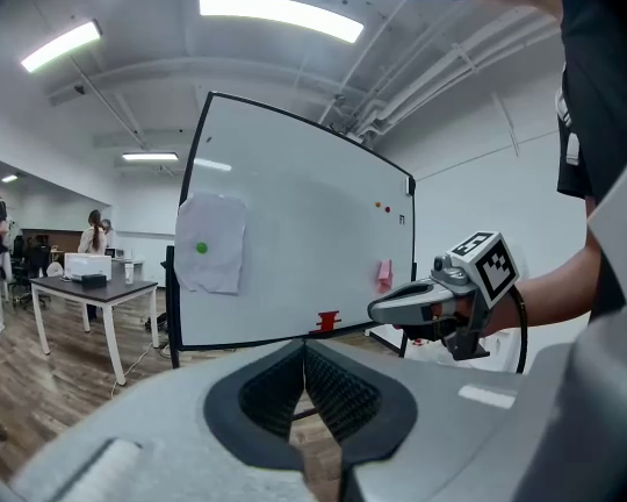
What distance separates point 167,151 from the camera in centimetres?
278.9

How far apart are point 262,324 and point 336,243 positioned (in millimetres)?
432

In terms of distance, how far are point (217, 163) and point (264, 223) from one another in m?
0.260

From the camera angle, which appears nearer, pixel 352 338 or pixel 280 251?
pixel 280 251

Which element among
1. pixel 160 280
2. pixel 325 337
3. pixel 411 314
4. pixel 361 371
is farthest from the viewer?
pixel 160 280

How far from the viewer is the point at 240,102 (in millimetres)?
524

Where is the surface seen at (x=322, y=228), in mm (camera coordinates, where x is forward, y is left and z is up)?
(700, -35, 91)

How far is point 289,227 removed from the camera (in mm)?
630

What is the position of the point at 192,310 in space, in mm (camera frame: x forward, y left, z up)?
(460, 378, -187)

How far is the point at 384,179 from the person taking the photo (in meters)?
0.911

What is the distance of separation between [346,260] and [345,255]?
2.7 cm

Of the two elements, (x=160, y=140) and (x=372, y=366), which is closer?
(x=372, y=366)

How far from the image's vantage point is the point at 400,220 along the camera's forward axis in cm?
97.4

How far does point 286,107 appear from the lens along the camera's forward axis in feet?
7.218

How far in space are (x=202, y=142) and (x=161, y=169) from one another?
4.591m

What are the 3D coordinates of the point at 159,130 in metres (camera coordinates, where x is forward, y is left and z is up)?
(2.375, 3.050, 2.461)

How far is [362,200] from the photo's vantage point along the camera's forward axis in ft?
2.687

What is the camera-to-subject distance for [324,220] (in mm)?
705

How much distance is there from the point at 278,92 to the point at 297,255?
102.32 inches

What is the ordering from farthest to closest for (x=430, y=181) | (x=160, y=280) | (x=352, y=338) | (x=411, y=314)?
(x=160, y=280)
(x=352, y=338)
(x=430, y=181)
(x=411, y=314)

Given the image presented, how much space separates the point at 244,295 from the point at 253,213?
28.0 cm

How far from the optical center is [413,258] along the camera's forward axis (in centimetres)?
105.0
